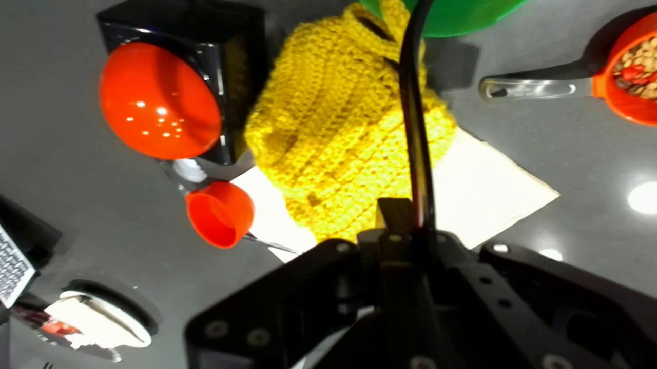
For the yellow knit cloth near (x=327, y=139) versus the green bowl near (x=459, y=17) in the camera frame, the vertical direction is down.
The horizontal direction the green bowl near (x=459, y=17) must move in the image to reach the yellow knit cloth near (x=327, y=139) is left.
If the red cup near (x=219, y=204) were picked up and set down at the green bowl near (x=459, y=17), it would have traveled across the image to the right.
the red cup is the destination; in depth from the camera, the green bowl near (x=459, y=17) goes farther
